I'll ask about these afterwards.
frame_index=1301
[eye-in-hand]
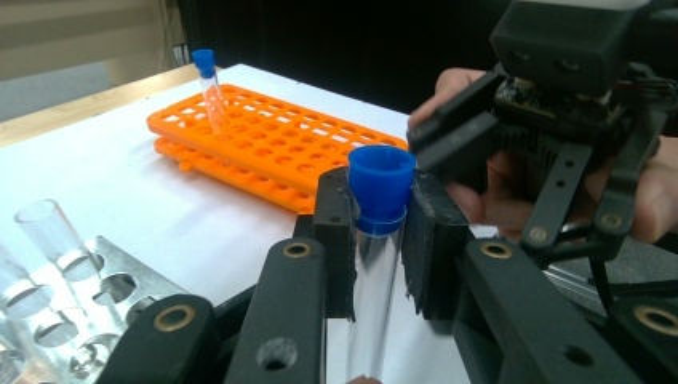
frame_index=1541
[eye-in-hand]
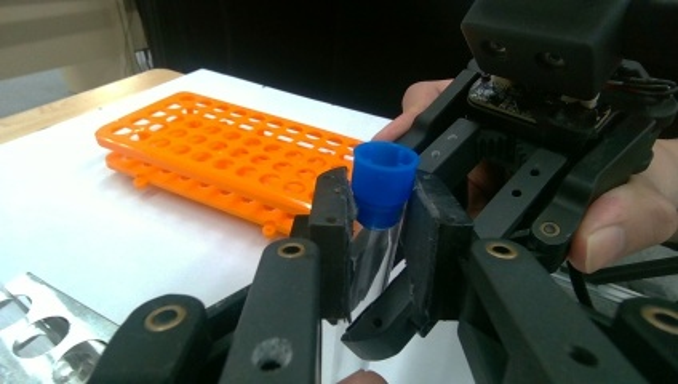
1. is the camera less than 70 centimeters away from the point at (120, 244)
Yep
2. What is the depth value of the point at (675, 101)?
10.9 centimeters from the camera.
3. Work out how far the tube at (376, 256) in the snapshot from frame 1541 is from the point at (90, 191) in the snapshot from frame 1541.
Approximately 33.1 centimeters.
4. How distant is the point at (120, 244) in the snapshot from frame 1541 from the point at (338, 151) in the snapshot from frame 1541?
It's about 20.1 centimeters.
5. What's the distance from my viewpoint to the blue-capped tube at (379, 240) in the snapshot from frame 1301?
Around 9.9 centimeters.
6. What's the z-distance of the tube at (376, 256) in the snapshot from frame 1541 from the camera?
Its depth is about 9.9 centimeters.
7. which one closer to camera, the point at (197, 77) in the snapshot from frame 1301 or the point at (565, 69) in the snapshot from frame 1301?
The point at (565, 69) in the snapshot from frame 1301, I think.
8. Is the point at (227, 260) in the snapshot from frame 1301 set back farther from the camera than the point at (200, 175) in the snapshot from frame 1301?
Nope
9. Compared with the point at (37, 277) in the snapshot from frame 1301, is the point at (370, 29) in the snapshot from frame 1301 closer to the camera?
Nope
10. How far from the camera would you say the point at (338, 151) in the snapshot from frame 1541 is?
Close to 33.4 centimeters.
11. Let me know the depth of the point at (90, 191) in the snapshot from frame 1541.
I'd say 32.2 centimeters.
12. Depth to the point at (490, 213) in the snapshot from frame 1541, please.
Approximately 10.8 centimeters.
